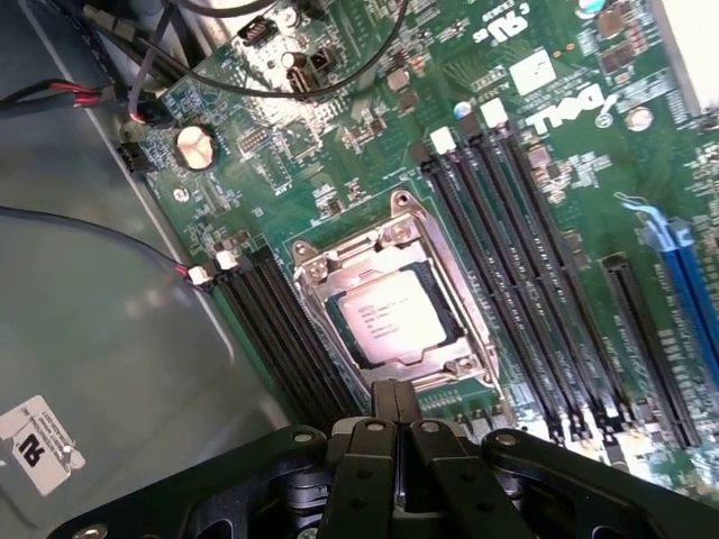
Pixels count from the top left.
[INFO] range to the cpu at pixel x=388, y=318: 21 cm
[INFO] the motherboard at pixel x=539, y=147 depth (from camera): 17 cm
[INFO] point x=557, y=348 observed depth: 20 cm
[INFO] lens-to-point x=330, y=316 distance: 22 cm
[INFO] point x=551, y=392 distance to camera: 20 cm
